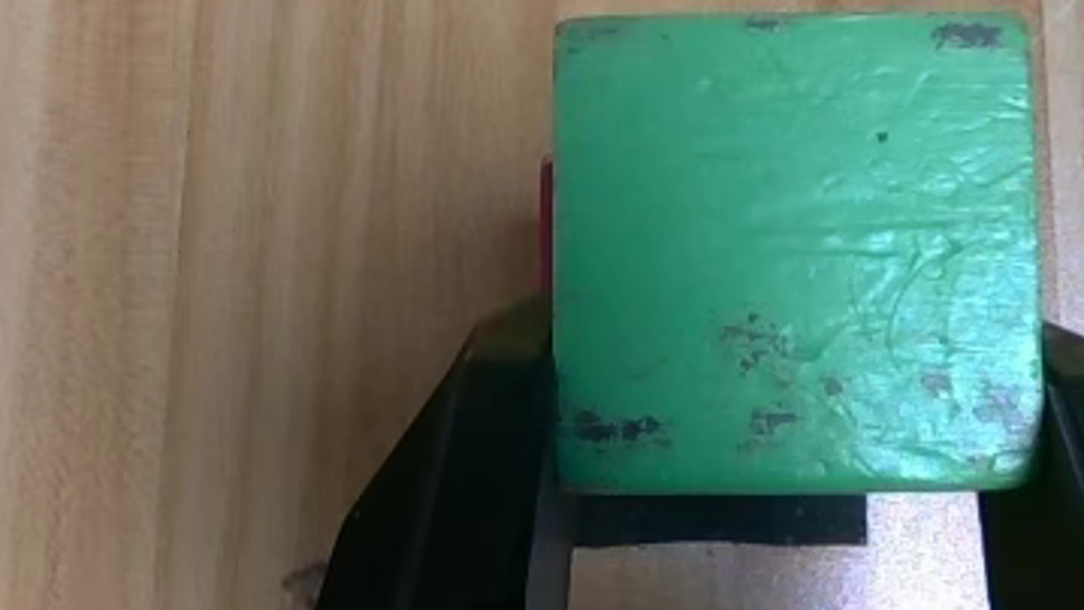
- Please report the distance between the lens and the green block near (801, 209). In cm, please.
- 9.2 centimetres.
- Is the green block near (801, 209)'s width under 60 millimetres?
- Yes.
